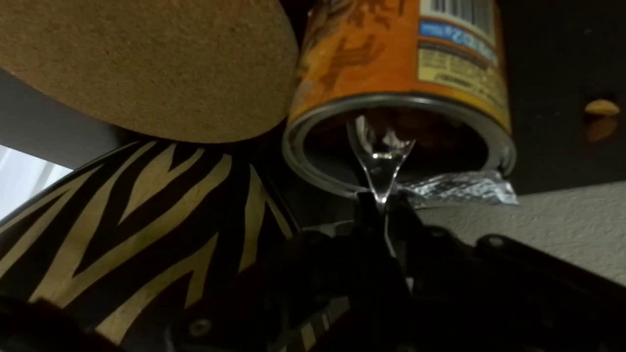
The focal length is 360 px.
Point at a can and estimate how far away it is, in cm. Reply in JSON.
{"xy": [403, 55], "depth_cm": 10.2}
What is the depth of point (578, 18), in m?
0.14
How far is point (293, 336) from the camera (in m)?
0.11
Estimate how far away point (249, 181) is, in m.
0.28
